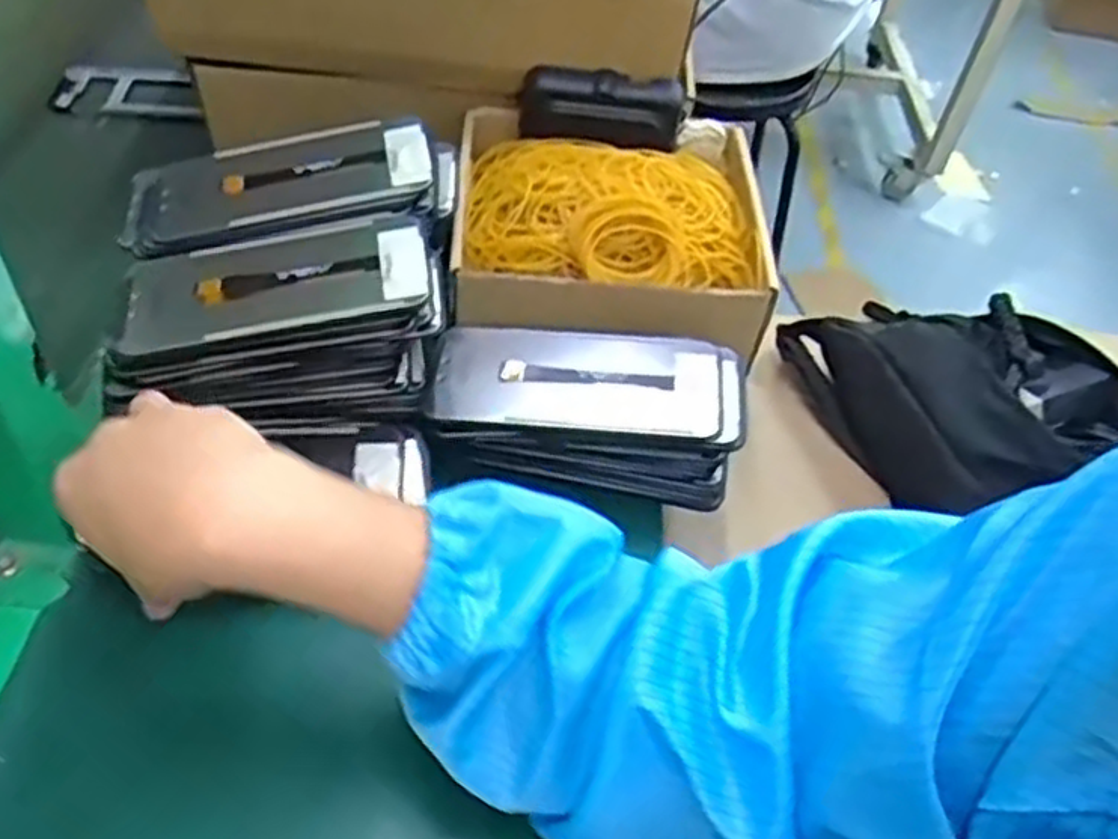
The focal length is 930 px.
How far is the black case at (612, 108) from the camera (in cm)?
61.6
